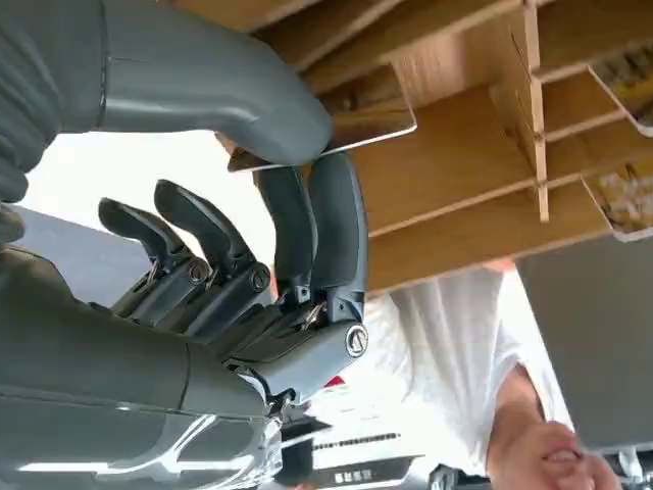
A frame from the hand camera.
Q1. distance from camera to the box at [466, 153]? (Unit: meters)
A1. around 0.185 m

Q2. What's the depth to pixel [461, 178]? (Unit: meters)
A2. around 0.182 m

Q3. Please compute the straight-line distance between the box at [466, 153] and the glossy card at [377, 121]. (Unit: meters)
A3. around 0.073 m

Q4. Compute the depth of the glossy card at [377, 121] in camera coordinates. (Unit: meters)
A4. around 0.127 m

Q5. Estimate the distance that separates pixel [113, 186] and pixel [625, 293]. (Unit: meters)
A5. around 0.376 m

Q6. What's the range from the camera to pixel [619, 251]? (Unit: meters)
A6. around 0.299 m

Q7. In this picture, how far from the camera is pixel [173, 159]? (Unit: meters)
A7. around 0.334 m

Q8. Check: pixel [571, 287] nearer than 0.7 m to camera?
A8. yes

